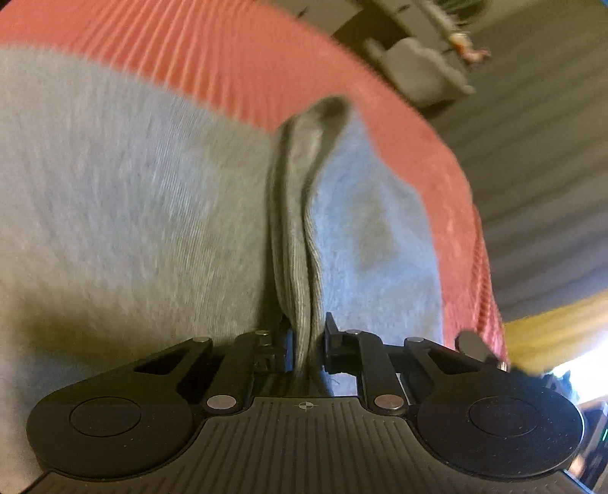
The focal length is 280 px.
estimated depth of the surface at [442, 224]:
43.8 centimetres
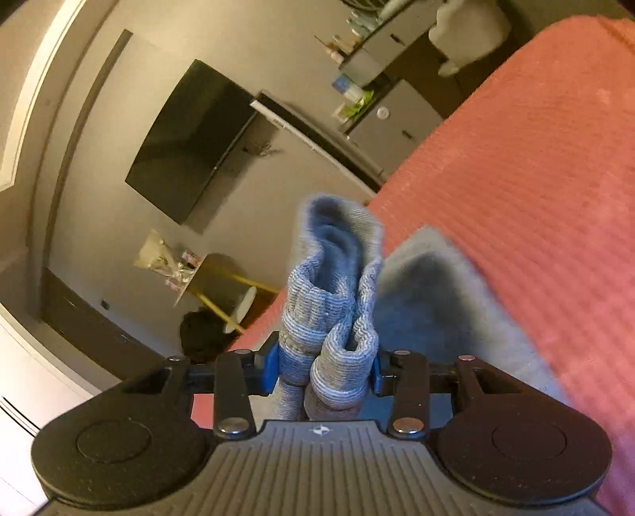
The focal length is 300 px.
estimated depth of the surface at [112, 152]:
161.8 centimetres
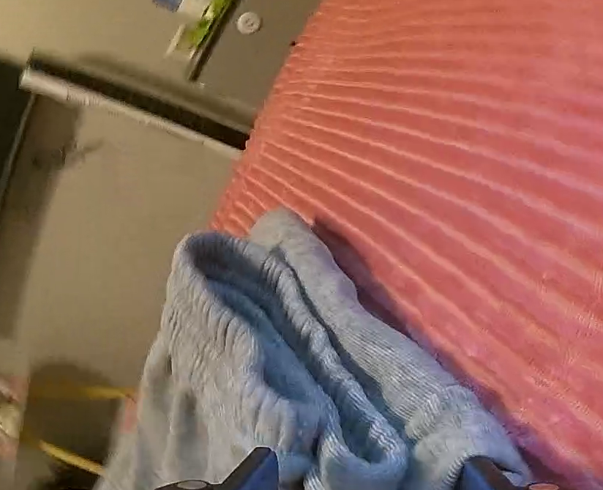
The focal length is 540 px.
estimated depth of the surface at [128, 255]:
193.0 centimetres
